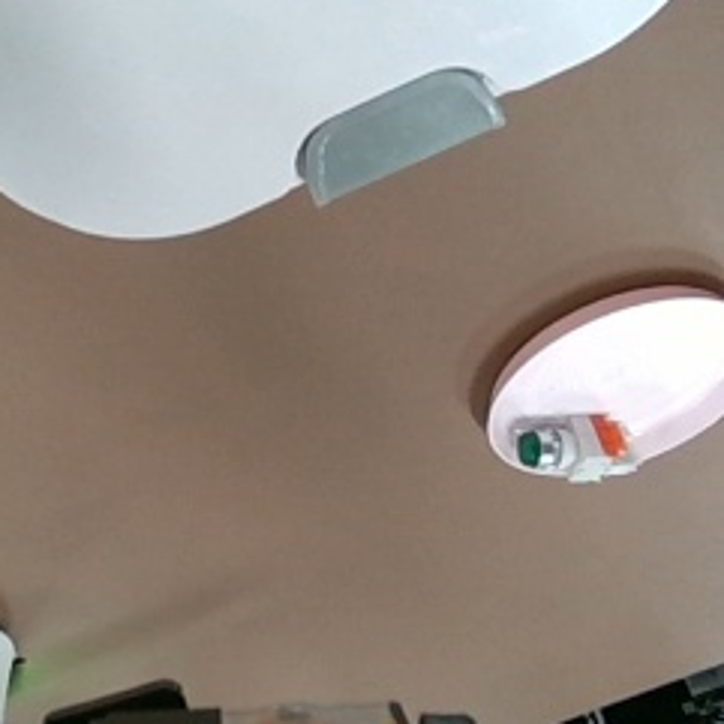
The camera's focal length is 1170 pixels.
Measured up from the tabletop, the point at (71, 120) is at 15.6 cm.
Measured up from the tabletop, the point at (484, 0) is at 15.7 cm.
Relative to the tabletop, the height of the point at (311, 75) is 15.8 cm.
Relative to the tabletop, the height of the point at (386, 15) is 15.7 cm.
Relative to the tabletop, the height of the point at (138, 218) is 15.6 cm.
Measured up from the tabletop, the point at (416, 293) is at 0.0 cm.
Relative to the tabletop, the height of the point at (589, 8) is 15.7 cm.
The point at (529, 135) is 0.0 cm above the tabletop.
